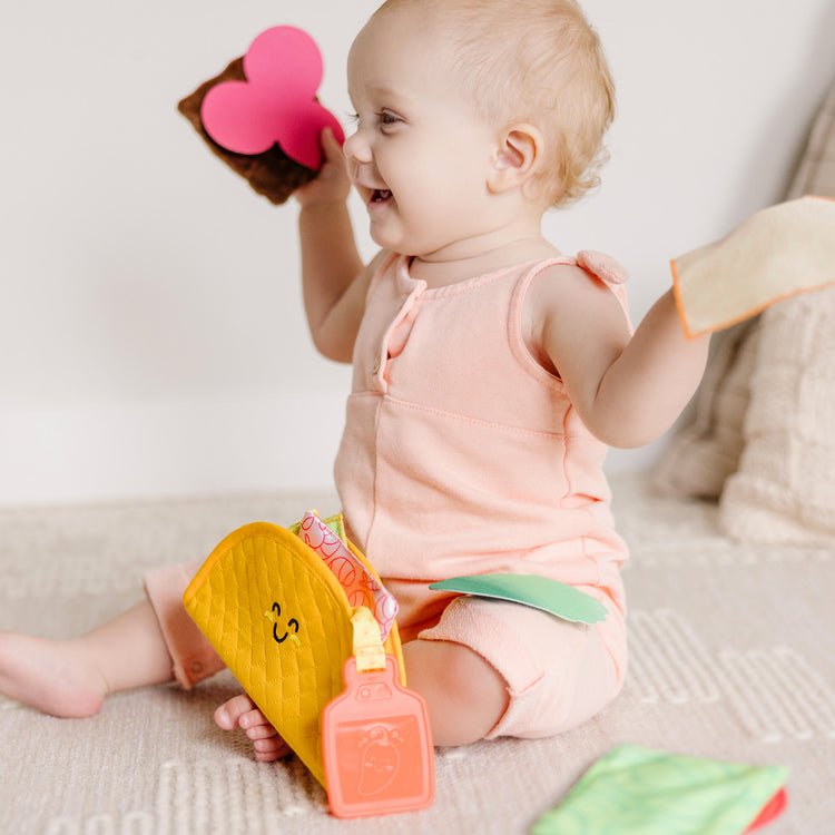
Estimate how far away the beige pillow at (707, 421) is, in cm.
132.2
